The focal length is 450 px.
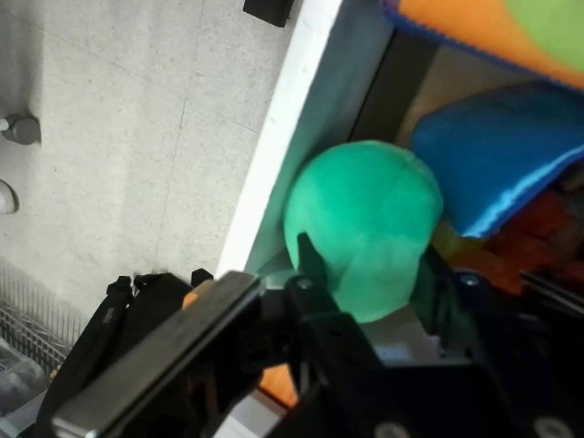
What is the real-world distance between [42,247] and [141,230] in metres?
0.388

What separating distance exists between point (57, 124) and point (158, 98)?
319 mm

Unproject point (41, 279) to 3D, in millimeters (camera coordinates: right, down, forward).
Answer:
(-699, 169, 1252)

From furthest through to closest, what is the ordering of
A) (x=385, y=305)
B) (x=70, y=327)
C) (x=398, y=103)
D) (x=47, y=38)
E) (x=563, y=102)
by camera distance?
(x=70, y=327), (x=47, y=38), (x=398, y=103), (x=385, y=305), (x=563, y=102)

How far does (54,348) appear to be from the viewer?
1.127 metres

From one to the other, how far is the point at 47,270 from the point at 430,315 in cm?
130.7

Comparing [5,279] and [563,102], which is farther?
[5,279]

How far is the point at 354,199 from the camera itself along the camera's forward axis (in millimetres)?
146

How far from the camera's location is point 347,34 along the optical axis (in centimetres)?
14.8

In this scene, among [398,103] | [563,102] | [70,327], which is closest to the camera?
[563,102]

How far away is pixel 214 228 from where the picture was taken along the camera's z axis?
0.911 metres

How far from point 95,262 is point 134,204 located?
0.240 m

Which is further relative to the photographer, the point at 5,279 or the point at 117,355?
the point at 5,279

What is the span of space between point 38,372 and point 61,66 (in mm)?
716

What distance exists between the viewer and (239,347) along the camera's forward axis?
0.104 metres

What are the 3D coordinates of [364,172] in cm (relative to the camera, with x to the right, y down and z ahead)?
(2.5, -1.6, 15.0)

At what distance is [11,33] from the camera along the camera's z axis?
99.1cm

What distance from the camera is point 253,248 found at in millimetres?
177

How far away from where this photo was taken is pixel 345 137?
0.206 metres

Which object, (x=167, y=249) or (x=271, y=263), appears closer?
(x=271, y=263)

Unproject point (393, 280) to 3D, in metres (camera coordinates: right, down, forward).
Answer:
(0.034, 0.020, 0.147)

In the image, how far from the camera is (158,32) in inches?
32.12

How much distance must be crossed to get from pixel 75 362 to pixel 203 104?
540mm
